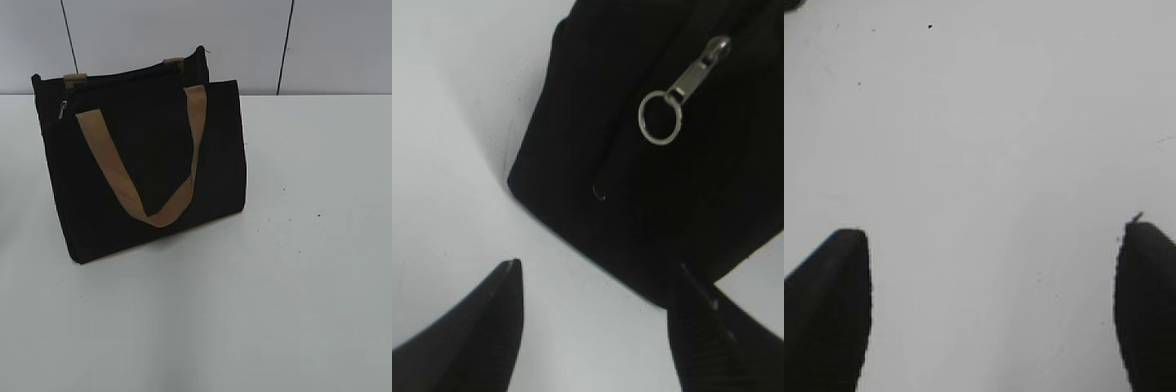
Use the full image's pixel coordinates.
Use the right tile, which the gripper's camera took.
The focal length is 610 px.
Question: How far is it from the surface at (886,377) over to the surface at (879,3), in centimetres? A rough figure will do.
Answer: 30

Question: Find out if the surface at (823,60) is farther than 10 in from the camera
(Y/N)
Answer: Y

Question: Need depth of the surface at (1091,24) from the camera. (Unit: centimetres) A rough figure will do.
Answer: 47

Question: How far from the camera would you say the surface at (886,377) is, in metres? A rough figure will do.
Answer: 0.35

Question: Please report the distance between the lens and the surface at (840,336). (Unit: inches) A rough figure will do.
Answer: 4

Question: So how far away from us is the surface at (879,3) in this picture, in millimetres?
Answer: 493

